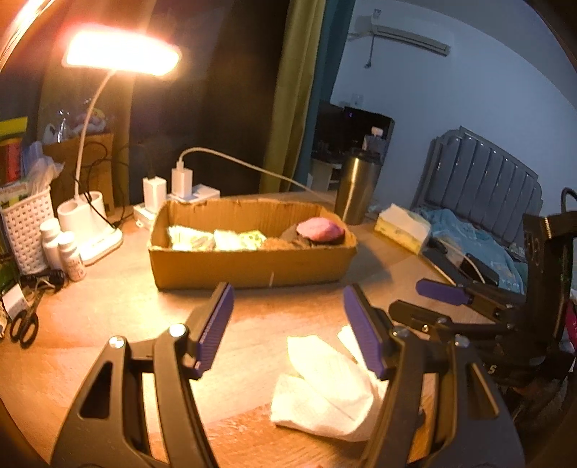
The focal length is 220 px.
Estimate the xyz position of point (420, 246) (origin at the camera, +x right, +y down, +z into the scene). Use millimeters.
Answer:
(279, 29, 398)

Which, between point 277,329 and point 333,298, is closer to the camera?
point 277,329

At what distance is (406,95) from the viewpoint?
5.059 feet

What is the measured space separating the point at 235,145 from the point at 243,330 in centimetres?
83.2

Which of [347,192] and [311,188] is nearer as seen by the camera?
[347,192]

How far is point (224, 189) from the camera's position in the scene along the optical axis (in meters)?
0.950

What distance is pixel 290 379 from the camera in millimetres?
171

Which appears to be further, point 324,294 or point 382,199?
point 382,199

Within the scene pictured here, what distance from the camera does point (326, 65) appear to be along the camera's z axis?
4.019 feet

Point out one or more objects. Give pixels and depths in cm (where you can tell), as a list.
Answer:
- lit desk lamp (118, 53)
- folded white cloth (325, 392): 14.9 cm
- cardboard box (248, 267): 24.3 cm
- bed (479, 201)
- pink plush (320, 231): 29.7 cm
- white basket (25, 231)

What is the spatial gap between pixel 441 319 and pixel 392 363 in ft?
0.300

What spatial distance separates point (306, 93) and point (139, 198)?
85.1 centimetres

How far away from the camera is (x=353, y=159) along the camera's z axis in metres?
0.421

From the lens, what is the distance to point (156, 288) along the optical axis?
233 millimetres

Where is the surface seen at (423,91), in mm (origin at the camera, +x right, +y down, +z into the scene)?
(1279, -1315, 1443)

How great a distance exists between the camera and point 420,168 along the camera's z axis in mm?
1752

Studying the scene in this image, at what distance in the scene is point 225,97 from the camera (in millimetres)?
730

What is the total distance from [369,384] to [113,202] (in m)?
0.499
